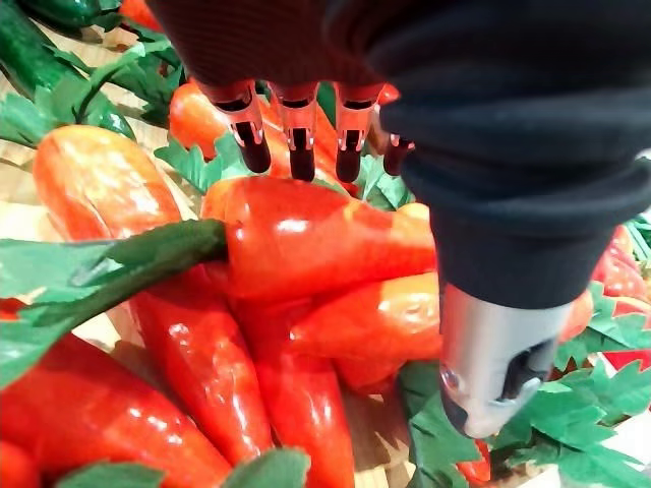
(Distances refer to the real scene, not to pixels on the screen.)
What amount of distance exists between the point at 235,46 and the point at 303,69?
0.02 m

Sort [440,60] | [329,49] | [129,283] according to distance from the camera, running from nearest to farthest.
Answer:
[440,60] → [329,49] → [129,283]

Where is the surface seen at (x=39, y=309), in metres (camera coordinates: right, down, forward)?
(-0.078, 0.015, 0.081)

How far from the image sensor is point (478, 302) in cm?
7.3

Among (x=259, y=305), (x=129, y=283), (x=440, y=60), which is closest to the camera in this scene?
(x=440, y=60)

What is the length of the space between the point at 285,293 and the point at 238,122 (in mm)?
70

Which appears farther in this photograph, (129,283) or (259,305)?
(259,305)

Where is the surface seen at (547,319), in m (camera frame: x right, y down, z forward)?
(0.049, 0.015, 0.071)

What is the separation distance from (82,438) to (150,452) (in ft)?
0.07

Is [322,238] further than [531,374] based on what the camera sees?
Yes

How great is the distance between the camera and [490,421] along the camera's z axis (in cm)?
9.2

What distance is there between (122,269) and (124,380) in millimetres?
41

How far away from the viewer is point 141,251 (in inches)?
3.85

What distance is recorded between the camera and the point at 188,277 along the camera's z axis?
129mm

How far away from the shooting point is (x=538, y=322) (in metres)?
0.07

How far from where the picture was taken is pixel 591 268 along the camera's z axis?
6.5 cm

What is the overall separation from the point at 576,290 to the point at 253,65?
0.09 m

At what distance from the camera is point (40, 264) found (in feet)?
0.28

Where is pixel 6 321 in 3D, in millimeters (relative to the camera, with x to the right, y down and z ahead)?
(-84, 18, 78)

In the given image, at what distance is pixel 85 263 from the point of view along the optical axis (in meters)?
0.09

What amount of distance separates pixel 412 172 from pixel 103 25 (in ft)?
1.29

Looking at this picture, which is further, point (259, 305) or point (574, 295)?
point (259, 305)

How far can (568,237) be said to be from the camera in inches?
2.24
